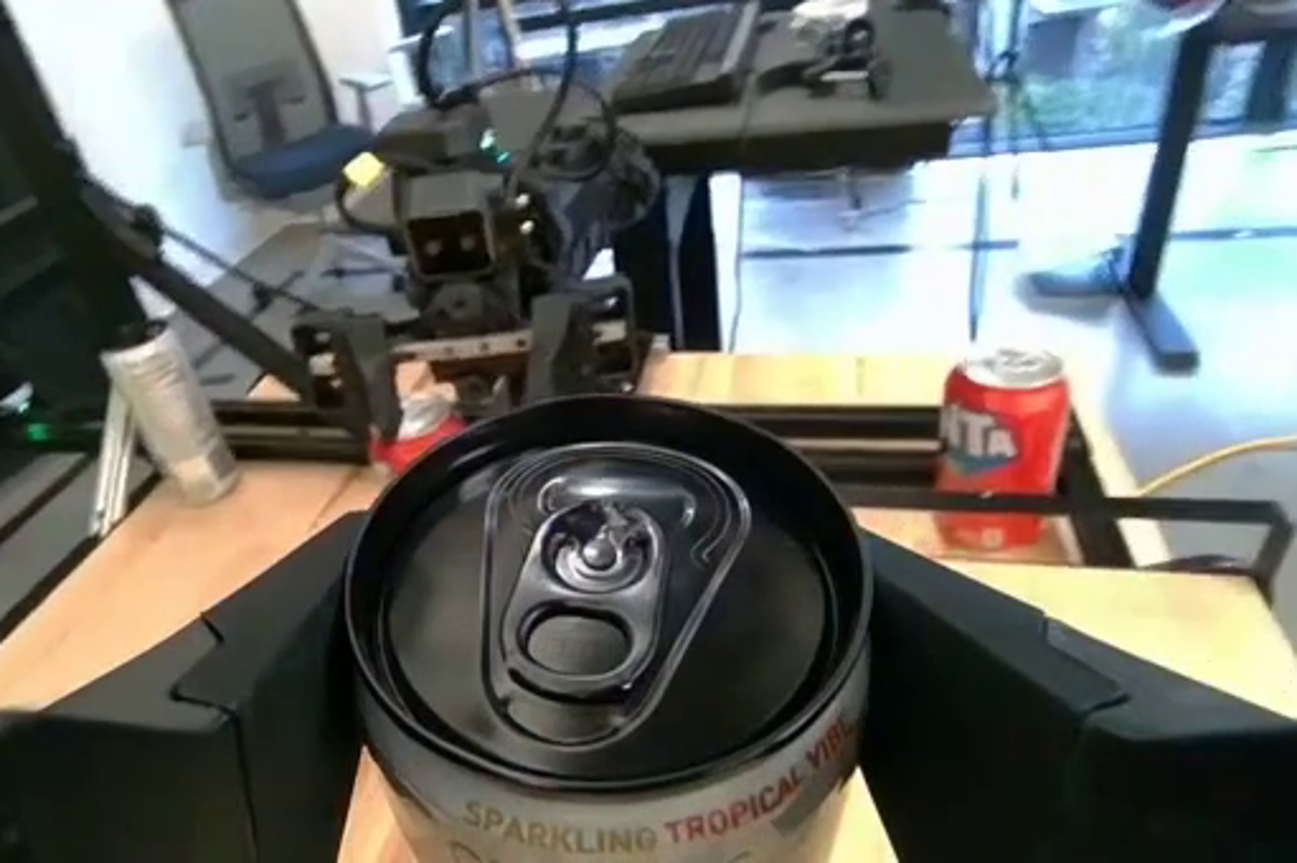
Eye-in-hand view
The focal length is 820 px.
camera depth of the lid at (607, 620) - 8 cm
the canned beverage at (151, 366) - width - 6 cm
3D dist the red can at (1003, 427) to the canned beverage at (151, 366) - 59 cm
